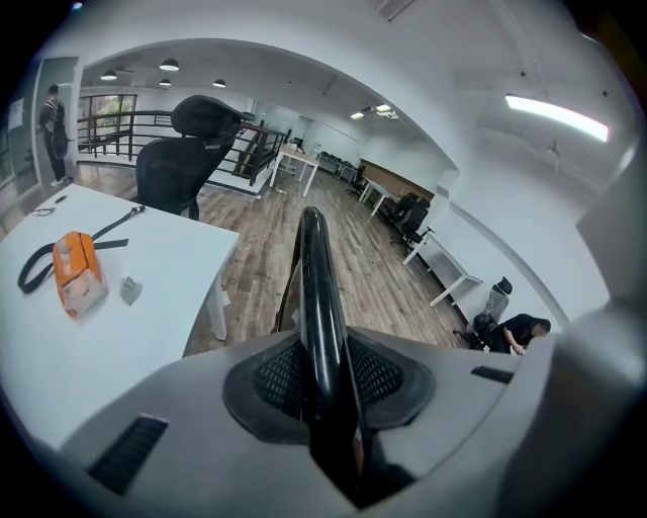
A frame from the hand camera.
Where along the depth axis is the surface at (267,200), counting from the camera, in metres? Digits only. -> 2.3
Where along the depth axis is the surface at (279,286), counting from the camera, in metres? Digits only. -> 1.2
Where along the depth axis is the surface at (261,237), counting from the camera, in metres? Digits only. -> 1.6
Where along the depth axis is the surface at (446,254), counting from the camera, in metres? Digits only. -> 1.9
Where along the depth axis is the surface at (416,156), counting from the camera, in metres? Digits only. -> 3.6
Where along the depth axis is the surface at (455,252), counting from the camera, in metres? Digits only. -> 2.5
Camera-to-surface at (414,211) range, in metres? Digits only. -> 2.9
